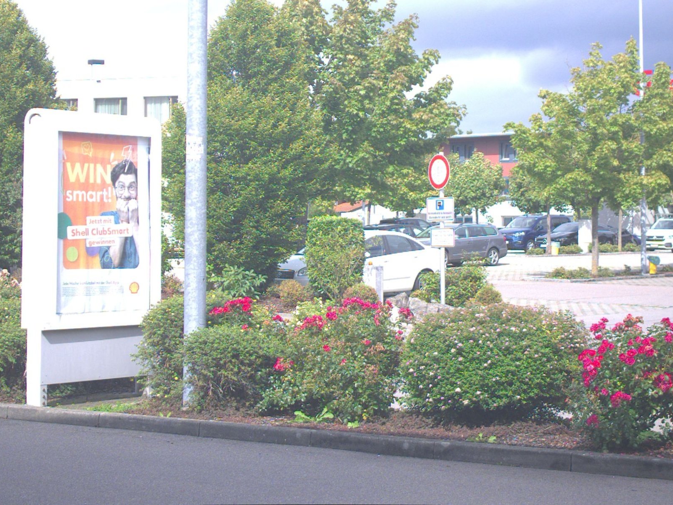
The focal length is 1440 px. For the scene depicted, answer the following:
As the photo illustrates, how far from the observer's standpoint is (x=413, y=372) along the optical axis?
10.7m

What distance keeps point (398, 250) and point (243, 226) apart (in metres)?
4.31

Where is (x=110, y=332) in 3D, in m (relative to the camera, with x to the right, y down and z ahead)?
(-2.12, 0.74, 13.49)

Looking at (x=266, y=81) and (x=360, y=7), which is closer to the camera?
(x=266, y=81)

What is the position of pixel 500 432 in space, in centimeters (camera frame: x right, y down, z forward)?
(116, 127, 1024)

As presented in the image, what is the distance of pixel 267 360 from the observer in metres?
11.6

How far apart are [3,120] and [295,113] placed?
8732mm

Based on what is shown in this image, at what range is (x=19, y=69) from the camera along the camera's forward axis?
32595mm

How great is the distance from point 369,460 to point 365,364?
1.24 meters

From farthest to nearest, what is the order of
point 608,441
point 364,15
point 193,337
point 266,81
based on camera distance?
point 364,15, point 266,81, point 193,337, point 608,441

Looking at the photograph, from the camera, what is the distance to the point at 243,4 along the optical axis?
88.8ft

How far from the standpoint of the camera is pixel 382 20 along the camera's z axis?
108ft

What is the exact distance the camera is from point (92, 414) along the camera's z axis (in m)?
11.5

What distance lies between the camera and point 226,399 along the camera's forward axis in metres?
11.7

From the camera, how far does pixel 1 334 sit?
44.9 ft

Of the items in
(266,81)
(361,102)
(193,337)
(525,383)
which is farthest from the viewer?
(361,102)

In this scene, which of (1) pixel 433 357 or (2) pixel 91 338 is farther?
(2) pixel 91 338

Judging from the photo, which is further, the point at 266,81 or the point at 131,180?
the point at 266,81

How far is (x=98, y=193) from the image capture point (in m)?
13.3

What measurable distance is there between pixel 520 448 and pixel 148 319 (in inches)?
197

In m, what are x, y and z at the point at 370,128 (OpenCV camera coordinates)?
(0.70, -2.52, 29.60)

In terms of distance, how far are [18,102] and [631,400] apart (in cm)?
2534

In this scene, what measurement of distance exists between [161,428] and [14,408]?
1606 millimetres
